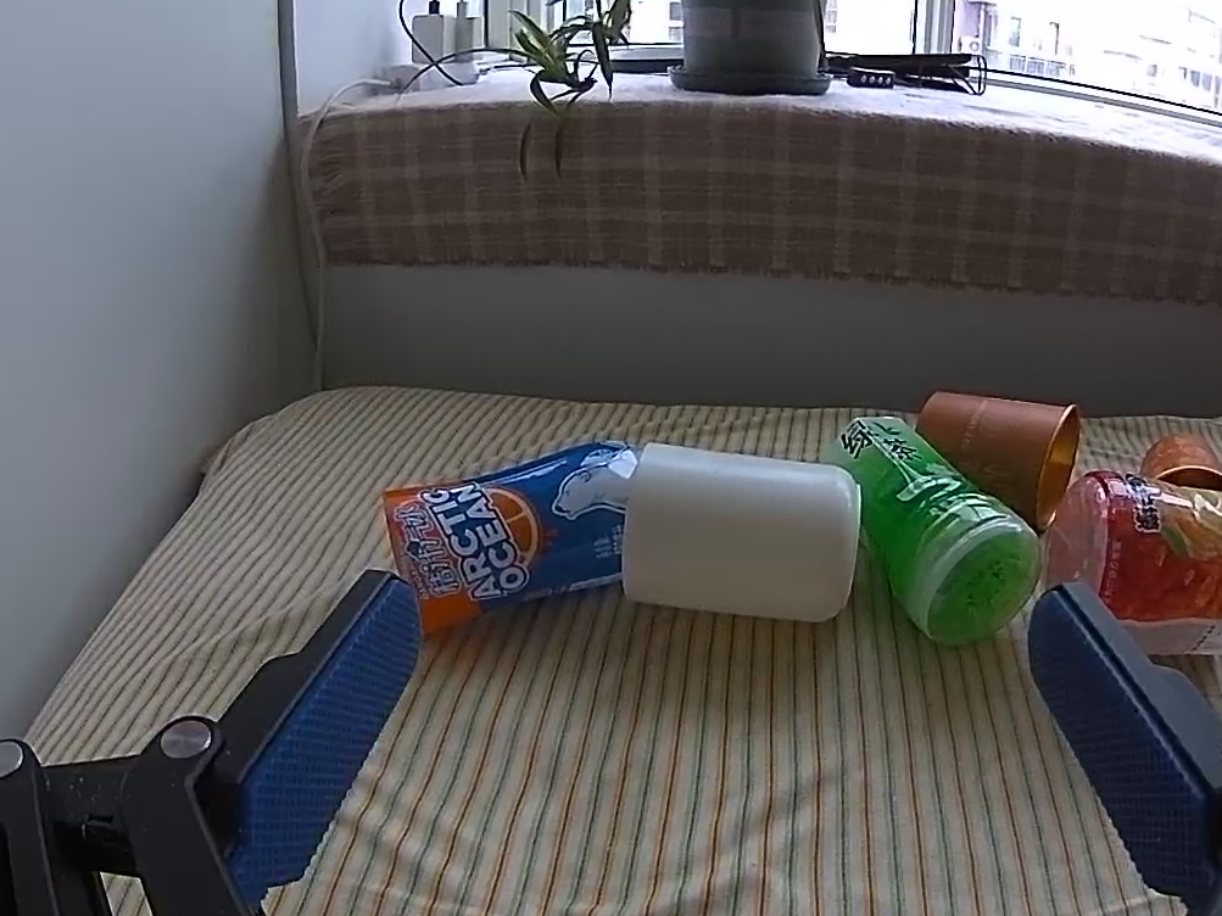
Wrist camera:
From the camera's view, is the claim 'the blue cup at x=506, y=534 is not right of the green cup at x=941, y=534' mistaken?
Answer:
no
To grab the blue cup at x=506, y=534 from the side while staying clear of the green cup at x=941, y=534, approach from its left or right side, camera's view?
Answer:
left
